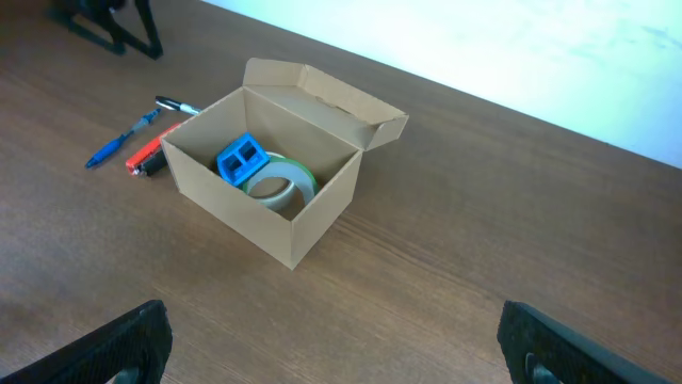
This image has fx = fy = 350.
[request] Check the distance from my fingertips to the blue block.
(A) 23.7 cm
(B) 33.2 cm
[reply] B
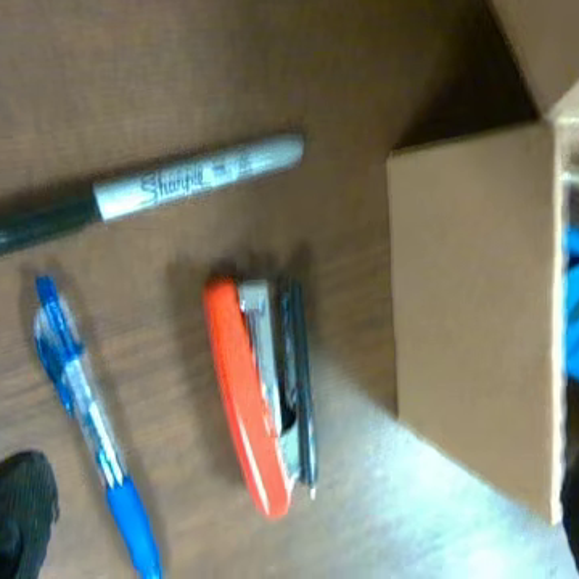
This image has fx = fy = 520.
[request] Check the distance from my fingertips to the blue pen.
(A) 30.0 cm
(B) 14.3 cm
[reply] B
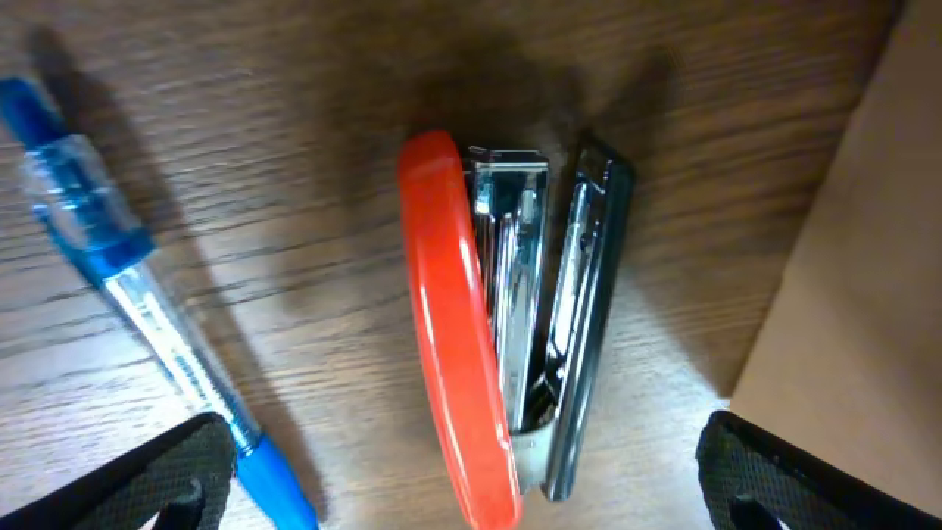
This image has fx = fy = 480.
[request] Check the distance from my fingertips to the blue pen.
(A) 7.7 cm
(B) 1.8 cm
(C) 0.9 cm
(D) 3.8 cm
[reply] A
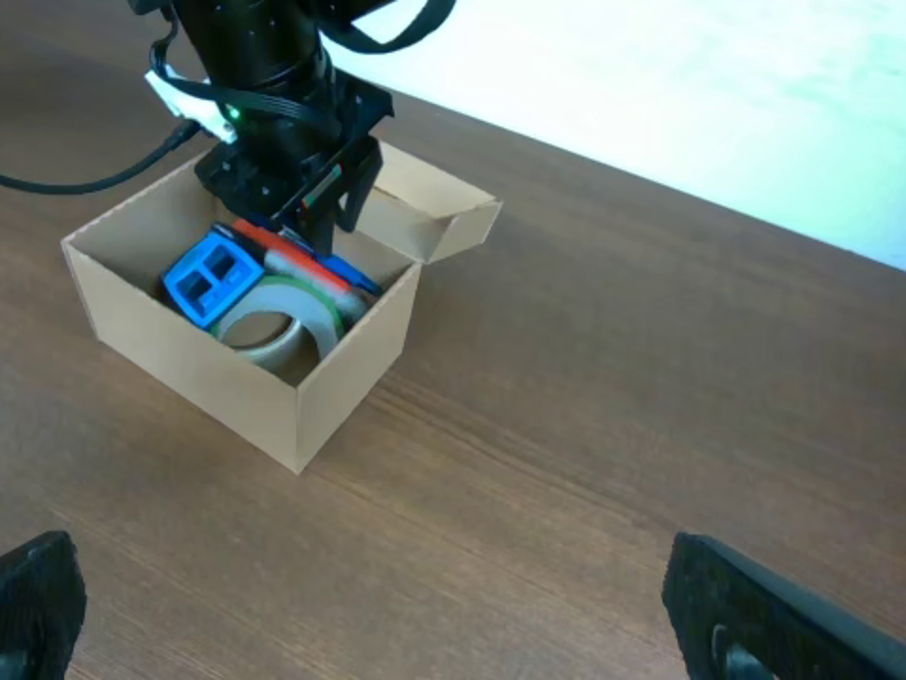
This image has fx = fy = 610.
[request] Check the distance from my fingertips to the white tape roll at (285, 295).
(A) 352.2 cm
(B) 74.7 cm
(C) 162.2 cm
(D) 34.4 cm
[reply] D
